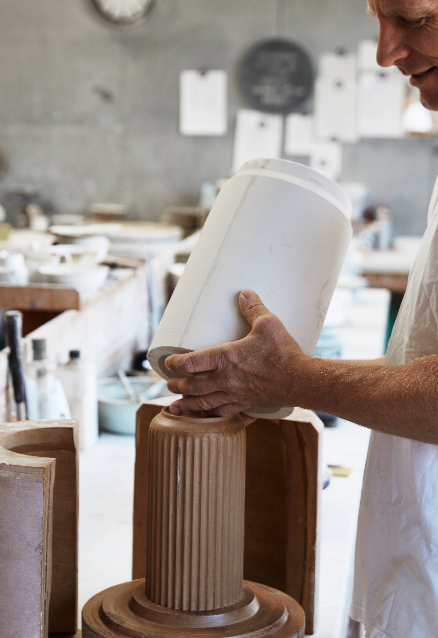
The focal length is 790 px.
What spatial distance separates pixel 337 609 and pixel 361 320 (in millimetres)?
2434

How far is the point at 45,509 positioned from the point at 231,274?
0.37 m

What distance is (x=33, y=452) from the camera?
1.12m

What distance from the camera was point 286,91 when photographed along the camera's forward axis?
654cm

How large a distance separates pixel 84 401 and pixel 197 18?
5.28 meters

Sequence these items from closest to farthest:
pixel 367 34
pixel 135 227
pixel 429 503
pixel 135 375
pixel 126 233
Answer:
pixel 429 503, pixel 135 375, pixel 126 233, pixel 135 227, pixel 367 34

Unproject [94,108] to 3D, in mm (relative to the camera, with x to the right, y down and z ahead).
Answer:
(-1060, -1789, 6708)

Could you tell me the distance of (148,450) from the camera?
106 centimetres

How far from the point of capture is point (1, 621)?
94 cm

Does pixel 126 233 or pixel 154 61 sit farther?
pixel 154 61

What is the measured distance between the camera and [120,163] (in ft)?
22.2

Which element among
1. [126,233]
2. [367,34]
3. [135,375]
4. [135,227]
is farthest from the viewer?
[367,34]

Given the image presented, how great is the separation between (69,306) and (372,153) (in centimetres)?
473

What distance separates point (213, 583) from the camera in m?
1.02

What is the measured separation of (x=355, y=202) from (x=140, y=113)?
6.69ft

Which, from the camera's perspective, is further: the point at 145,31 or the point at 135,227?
the point at 145,31

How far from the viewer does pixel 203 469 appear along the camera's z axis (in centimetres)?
100

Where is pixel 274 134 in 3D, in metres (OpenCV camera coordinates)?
(0.47, -1.55, 6.60)

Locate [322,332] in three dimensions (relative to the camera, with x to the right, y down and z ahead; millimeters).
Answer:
(361, 46, 2755)

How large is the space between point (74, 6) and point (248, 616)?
6.45 meters

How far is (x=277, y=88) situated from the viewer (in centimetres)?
655

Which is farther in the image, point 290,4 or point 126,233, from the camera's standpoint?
point 290,4

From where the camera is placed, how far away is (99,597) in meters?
1.08
